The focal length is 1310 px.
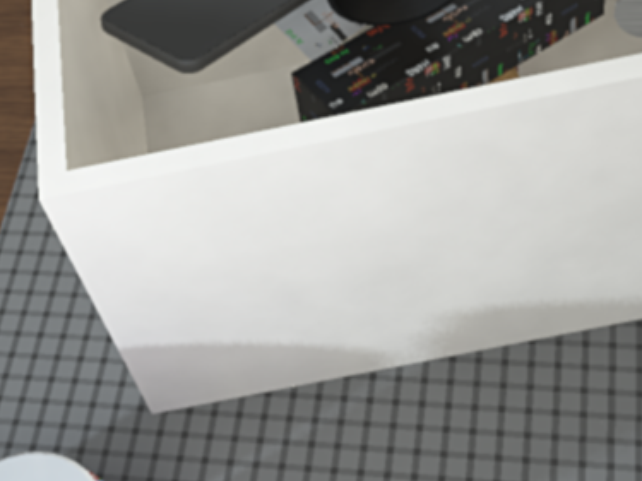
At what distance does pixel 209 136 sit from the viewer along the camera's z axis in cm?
88.4

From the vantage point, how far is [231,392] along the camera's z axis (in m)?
0.77

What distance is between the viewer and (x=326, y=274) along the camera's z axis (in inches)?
26.75

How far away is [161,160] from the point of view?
0.60 metres

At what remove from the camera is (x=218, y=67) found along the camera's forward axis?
2.950 feet

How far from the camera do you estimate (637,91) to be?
1.954 feet
